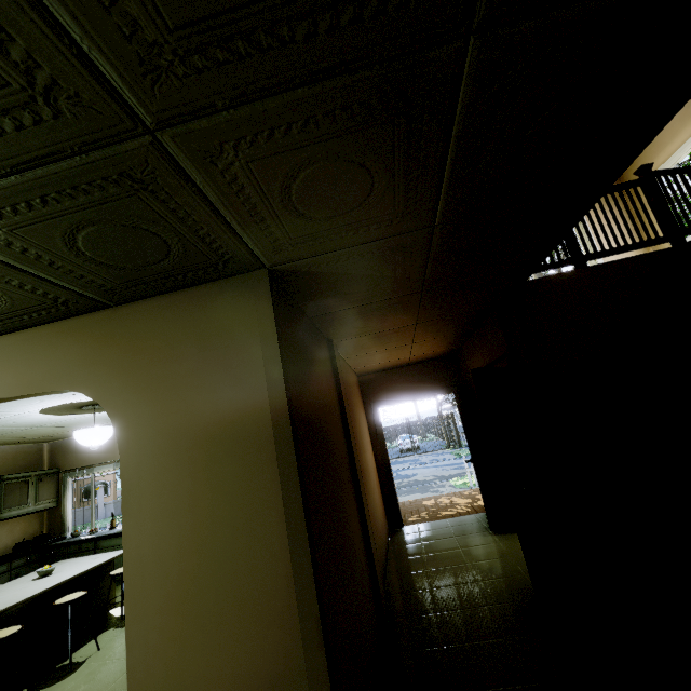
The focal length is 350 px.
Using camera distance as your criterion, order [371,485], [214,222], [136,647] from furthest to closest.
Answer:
1. [371,485]
2. [136,647]
3. [214,222]

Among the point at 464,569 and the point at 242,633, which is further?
the point at 464,569

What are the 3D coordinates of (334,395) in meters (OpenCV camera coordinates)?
(-0.11, 0.50, 3.44)

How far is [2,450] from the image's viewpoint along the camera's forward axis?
662 centimetres

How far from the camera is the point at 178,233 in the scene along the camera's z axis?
160cm

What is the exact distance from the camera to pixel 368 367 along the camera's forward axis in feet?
20.0

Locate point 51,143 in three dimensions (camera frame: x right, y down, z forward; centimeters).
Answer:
(-91, -62, 106)

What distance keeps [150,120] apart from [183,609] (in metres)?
2.11

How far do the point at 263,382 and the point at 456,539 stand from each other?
15.0 feet

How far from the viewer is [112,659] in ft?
11.8

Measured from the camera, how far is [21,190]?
3.96 ft

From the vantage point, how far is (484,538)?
4875 mm

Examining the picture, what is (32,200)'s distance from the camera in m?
1.26

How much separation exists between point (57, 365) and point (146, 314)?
634 mm

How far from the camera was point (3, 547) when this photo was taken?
20.6 ft

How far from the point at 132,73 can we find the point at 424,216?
1.36 metres

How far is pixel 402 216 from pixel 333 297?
1.01m

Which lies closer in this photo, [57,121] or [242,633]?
[57,121]

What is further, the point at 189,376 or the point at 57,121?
the point at 189,376

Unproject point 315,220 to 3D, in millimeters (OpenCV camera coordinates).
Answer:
(-146, -614, 1702)

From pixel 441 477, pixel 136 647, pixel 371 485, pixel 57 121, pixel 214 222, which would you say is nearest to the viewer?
pixel 57 121

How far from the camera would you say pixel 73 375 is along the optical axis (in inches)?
82.4

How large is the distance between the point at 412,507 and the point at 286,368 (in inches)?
257
